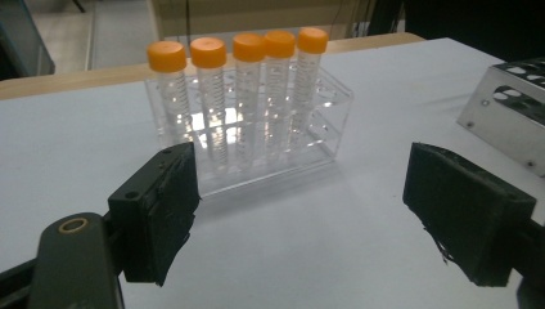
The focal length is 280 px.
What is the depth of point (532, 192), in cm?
26.1
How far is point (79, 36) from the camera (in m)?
2.205
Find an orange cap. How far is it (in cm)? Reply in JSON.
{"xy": [165, 50], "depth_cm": 15.3}
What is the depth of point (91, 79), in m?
0.403
